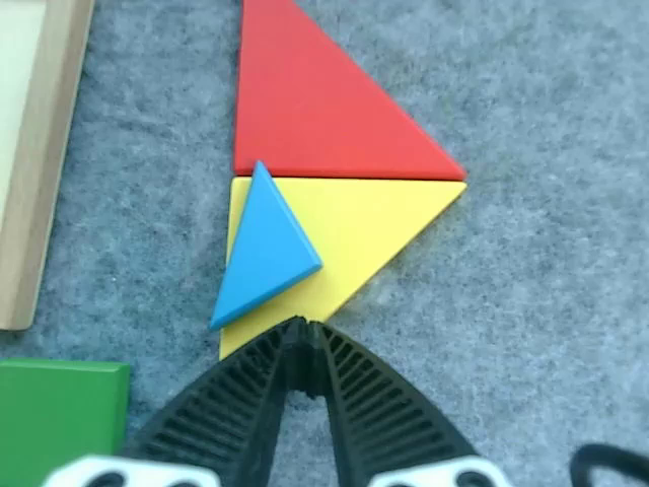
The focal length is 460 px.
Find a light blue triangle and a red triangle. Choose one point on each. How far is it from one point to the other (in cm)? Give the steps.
Light blue triangle: at (274, 256), depth ≈ 11.8 cm
Red triangle: at (314, 117), depth ≈ 13.3 cm
Difference in the image plane ≈ 4.1 cm
Depth difference = 13.3 - 11.8 = 1.5 cm
Total distance = sqrt(difference in the image plane^2 + depth difference^2) = sqrt(4.1^2 + 1.5^2) = 4.4 cm
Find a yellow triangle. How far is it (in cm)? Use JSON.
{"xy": [357, 222], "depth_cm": 12.7}
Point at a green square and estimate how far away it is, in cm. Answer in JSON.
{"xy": [62, 408], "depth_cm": 12.4}
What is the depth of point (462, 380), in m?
0.130
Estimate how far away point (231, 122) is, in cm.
14.3
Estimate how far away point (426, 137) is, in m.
0.130
